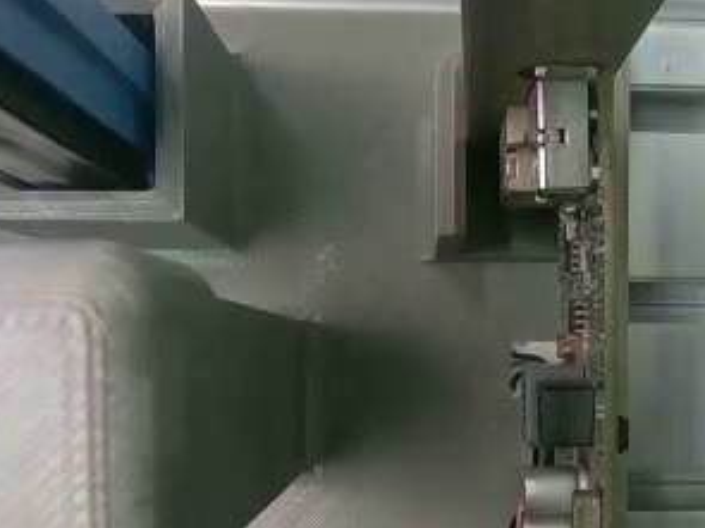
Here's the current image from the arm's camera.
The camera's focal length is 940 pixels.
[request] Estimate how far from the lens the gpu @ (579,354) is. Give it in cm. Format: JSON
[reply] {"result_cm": 12.6}
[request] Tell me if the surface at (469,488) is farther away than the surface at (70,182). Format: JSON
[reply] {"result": true}
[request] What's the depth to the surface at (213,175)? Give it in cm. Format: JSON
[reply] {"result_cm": 17.3}
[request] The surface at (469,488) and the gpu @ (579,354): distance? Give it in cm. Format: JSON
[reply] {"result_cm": 6.8}
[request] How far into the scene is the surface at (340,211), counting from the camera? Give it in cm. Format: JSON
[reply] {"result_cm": 19.2}
